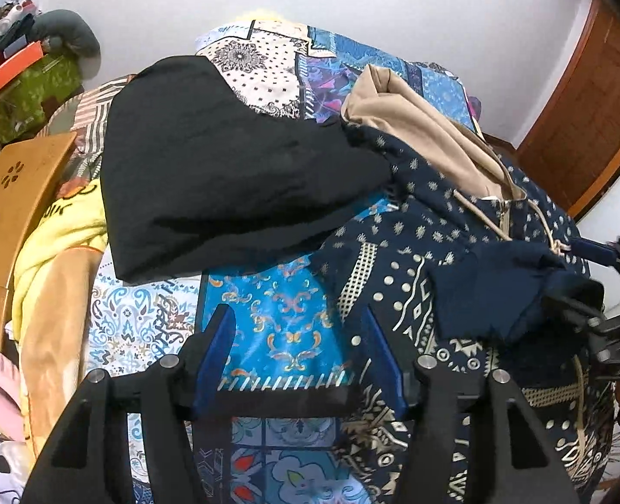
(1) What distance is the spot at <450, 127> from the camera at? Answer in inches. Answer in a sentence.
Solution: I'd estimate 11.4 in.
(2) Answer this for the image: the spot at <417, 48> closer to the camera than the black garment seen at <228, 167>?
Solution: no
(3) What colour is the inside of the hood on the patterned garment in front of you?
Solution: The inside of the hood is beige.
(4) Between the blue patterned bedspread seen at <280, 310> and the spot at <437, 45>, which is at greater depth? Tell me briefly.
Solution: Looks like the spot at <437, 45>.
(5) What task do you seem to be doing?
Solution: Handling or folding clothes on a bed
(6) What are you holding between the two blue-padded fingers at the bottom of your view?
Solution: I am not holding anything between those fingers; they are open.
